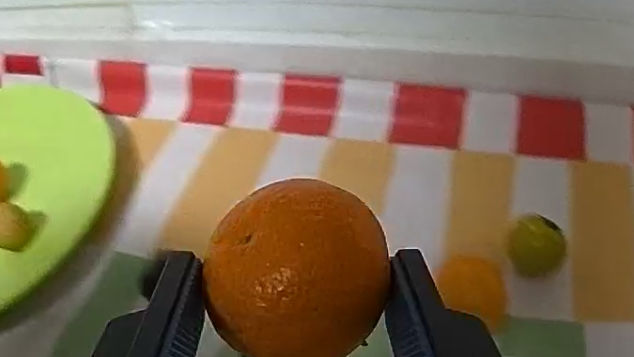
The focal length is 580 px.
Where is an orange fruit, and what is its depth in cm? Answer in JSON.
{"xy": [298, 258], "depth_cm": 10.3}
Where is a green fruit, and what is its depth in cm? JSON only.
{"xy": [538, 245], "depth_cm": 23.8}
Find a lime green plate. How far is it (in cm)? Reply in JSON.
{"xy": [53, 144], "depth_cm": 35.2}
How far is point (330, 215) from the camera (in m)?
0.109
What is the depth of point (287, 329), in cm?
10.1
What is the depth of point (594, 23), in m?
0.309
